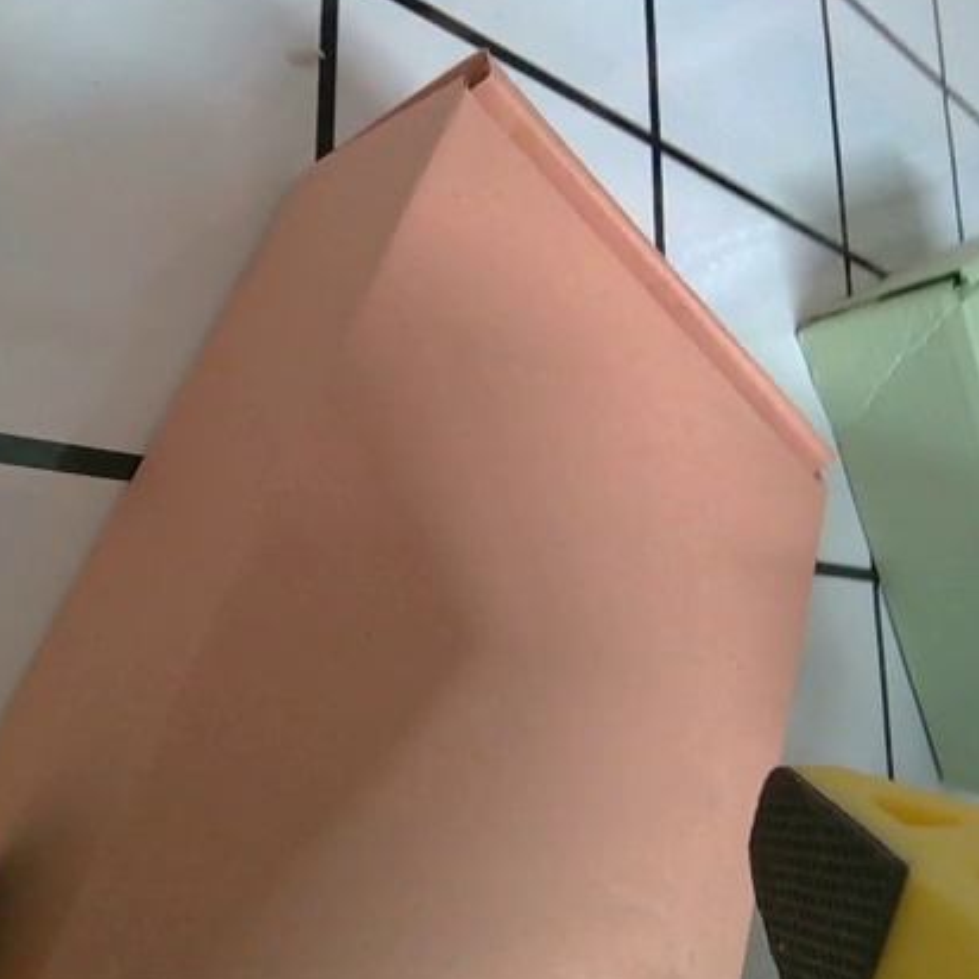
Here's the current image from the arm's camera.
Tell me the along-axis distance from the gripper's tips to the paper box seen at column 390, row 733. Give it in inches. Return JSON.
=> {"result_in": 0.5}
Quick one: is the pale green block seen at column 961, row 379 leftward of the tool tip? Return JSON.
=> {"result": false}
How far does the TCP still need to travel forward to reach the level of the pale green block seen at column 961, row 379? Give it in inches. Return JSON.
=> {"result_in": 6.1}
